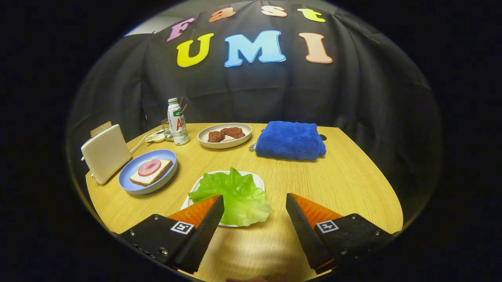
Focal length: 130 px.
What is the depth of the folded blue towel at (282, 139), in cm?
35.5
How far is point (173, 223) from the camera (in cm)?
6.3
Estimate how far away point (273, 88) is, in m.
0.63
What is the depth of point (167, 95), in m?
0.73
